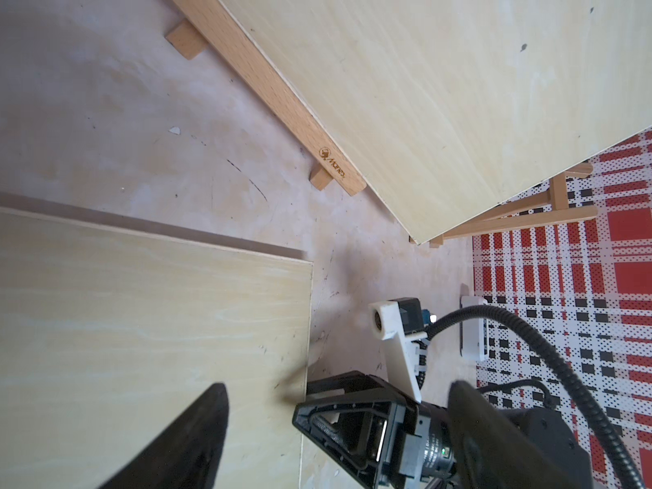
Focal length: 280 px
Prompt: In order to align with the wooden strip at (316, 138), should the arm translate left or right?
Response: It's left for the wooden strip at (316, 138).

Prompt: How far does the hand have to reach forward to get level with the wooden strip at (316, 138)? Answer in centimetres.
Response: 18.4 cm along the approach axis.

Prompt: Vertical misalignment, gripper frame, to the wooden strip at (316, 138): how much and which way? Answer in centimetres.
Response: Target offset 5.6 cm up.

